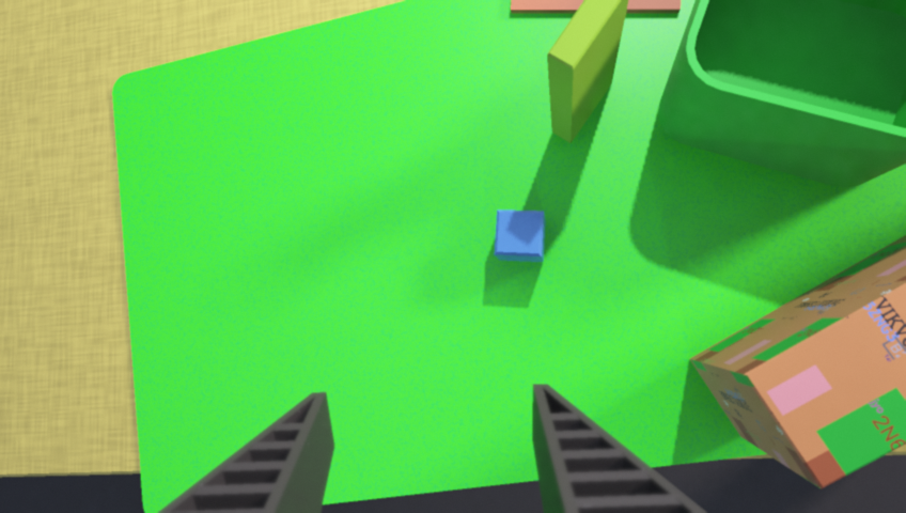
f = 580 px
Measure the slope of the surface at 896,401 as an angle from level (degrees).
0
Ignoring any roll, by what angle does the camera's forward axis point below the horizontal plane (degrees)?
77
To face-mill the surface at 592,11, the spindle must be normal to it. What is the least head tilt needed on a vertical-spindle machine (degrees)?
0
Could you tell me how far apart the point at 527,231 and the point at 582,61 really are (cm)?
8.7
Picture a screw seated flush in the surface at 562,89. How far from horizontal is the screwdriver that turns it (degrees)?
0
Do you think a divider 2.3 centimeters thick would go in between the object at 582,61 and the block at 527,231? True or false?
true
